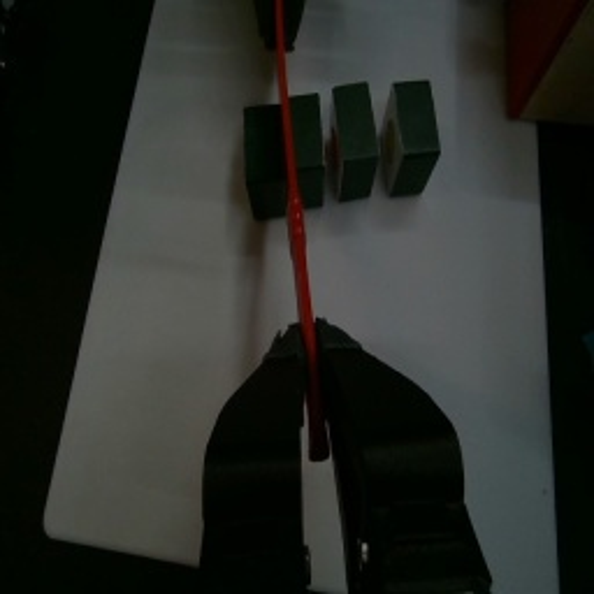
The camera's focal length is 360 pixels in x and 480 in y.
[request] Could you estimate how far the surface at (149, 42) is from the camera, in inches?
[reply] 10.4
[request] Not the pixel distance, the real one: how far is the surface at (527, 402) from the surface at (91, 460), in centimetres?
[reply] 25.0
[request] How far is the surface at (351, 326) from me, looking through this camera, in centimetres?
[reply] 21.7
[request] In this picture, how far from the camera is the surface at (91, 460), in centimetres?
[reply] 20.4
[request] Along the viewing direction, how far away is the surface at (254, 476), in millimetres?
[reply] 71
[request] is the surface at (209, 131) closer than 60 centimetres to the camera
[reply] Yes.
